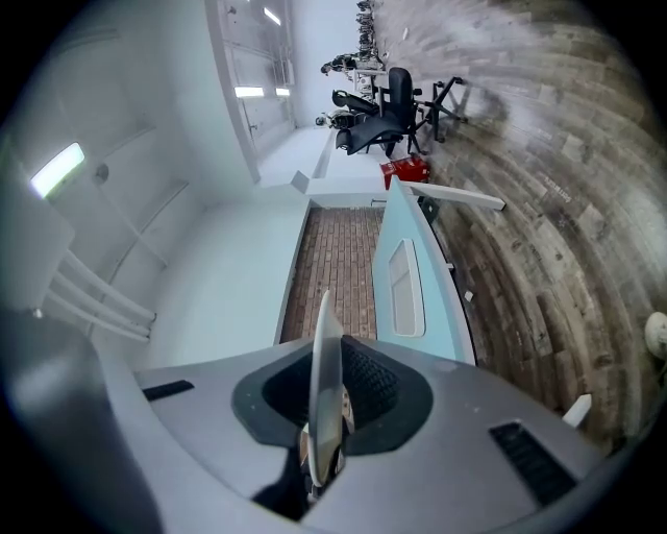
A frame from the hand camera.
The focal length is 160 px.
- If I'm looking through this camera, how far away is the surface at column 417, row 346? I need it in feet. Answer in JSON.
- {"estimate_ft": 1.4}
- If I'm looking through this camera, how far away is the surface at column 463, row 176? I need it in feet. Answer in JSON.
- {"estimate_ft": 3.4}
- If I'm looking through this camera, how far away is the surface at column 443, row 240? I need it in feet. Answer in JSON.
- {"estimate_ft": 4.7}
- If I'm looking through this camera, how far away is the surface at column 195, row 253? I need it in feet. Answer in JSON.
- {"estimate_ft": 4.8}
